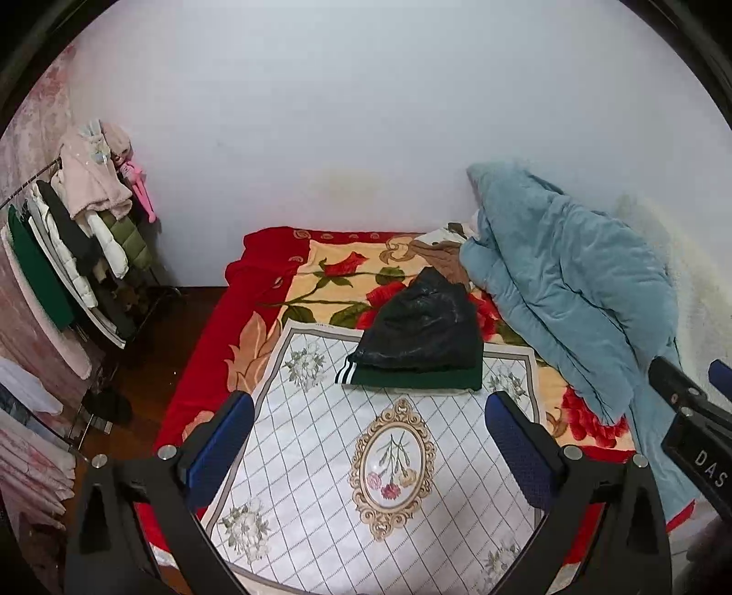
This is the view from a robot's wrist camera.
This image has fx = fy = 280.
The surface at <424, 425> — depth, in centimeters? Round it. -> 70 centimeters
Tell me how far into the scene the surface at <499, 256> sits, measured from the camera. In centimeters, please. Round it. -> 99 centimeters
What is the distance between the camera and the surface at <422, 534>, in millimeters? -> 496 millimeters
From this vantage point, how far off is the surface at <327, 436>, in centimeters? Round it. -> 69 centimeters
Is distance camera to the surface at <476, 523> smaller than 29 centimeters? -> nope
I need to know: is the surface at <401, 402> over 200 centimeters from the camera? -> nope
